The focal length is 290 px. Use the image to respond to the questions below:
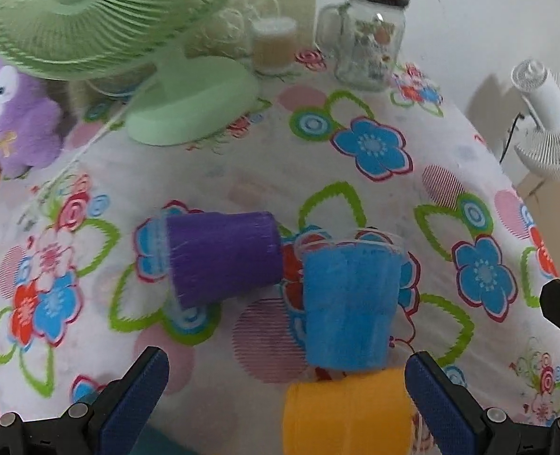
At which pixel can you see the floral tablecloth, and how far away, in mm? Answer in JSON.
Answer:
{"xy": [235, 164], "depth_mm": 280}

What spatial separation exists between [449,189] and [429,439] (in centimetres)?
23.8

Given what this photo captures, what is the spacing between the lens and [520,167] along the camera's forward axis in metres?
0.922

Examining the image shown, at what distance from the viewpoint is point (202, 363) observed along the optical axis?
0.192m

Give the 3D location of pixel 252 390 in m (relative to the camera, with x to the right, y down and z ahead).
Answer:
(-0.020, 0.115, 0.183)

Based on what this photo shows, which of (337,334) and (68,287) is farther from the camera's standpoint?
(68,287)

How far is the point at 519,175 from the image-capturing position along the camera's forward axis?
0.976m

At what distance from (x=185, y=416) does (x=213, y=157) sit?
238mm

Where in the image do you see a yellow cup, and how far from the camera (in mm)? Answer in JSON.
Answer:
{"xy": [348, 419], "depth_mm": 123}

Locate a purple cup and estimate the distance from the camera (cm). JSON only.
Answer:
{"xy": [223, 256], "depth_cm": 17.3}

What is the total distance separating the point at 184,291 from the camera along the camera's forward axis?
164 mm

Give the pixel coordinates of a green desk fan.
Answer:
(107, 8)

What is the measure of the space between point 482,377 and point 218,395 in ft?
0.714

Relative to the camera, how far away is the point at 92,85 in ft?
1.083

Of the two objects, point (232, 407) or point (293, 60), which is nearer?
point (232, 407)

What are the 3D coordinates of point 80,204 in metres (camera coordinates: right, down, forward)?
(-0.221, -0.033, 0.267)

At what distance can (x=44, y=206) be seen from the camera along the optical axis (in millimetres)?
270

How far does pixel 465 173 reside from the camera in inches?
10.97

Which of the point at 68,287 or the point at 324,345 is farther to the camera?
the point at 68,287

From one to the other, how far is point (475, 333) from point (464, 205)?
132 mm

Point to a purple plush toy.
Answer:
[15, 112]

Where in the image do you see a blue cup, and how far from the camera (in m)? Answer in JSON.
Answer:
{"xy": [348, 304], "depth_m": 0.158}

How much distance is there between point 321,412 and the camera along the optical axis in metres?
0.130
